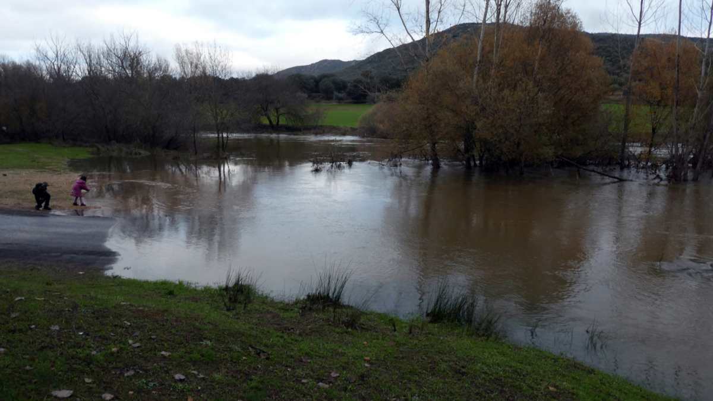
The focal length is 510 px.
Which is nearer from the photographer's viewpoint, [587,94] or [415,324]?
[415,324]

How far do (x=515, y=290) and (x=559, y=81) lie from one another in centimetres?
2166

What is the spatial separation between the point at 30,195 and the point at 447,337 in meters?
18.1

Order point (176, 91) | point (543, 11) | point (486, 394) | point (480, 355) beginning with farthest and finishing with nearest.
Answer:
1. point (176, 91)
2. point (543, 11)
3. point (480, 355)
4. point (486, 394)

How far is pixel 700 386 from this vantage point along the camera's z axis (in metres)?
7.38

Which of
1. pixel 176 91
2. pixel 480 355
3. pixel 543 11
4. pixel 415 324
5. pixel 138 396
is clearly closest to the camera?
pixel 138 396

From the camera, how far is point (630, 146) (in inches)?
1489

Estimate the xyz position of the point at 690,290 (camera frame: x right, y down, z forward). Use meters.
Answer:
(7.40, 2.01, 11.36)

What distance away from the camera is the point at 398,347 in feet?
23.1

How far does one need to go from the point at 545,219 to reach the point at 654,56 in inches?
823

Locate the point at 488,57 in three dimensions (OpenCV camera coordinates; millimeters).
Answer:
(8055, -8746, 31344)

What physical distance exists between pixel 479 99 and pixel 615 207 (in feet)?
32.3

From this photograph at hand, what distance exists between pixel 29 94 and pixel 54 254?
36.5 meters

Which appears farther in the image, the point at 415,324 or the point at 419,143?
the point at 419,143

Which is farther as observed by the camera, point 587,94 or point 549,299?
point 587,94

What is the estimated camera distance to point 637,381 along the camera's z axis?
7.43 m

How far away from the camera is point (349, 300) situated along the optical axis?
32.9 ft

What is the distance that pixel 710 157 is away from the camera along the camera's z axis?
31.7m

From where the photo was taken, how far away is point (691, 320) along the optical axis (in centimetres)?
979

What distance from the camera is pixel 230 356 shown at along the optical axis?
5.90 metres

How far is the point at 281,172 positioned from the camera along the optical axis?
1238 inches

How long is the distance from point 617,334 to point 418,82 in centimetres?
2382

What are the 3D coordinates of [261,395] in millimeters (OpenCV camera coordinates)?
(-949, 1949, 5098)
